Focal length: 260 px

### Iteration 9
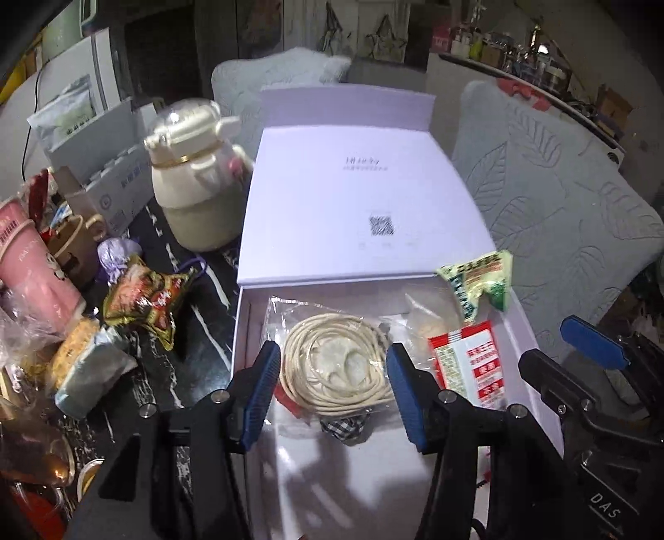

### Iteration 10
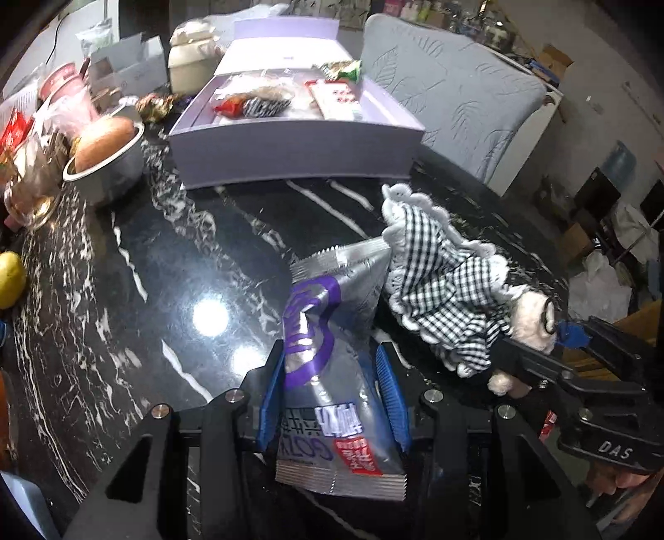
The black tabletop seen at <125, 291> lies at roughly 5.4 in from the camera.
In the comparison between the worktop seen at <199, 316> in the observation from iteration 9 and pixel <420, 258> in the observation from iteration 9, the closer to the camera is pixel <420, 258> in the observation from iteration 9.
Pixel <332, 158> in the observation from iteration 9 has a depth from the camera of 9.5 in.
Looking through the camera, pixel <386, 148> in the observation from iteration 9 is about 10.1 in away.
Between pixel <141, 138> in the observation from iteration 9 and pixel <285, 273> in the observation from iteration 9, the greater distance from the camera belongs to pixel <141, 138> in the observation from iteration 9.
